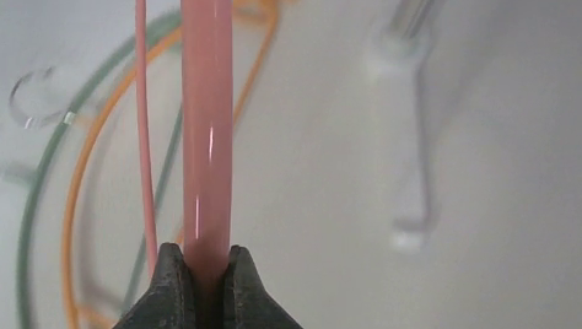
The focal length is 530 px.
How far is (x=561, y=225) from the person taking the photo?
1.566ft

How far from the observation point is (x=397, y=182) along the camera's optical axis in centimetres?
46.5

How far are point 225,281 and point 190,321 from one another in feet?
0.06

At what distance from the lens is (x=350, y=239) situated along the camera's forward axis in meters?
0.46

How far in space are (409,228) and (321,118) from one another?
12.8 centimetres

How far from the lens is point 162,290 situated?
0.337ft

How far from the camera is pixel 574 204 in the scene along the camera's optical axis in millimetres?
484

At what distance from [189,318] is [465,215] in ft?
1.36

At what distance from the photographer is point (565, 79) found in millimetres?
522

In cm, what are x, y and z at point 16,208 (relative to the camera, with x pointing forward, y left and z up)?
(45.1, 25.0, -3.9)

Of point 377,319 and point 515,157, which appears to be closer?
point 377,319

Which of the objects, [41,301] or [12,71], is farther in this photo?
[12,71]

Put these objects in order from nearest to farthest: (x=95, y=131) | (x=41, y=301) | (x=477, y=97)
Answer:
1. (x=41, y=301)
2. (x=95, y=131)
3. (x=477, y=97)

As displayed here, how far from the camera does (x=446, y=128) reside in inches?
19.66

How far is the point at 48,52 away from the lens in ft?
1.65

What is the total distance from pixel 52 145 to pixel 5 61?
10.7 centimetres

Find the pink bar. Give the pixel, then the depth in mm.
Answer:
[205, 84], 107 mm

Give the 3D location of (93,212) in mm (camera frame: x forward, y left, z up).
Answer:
(455, 177, -43)
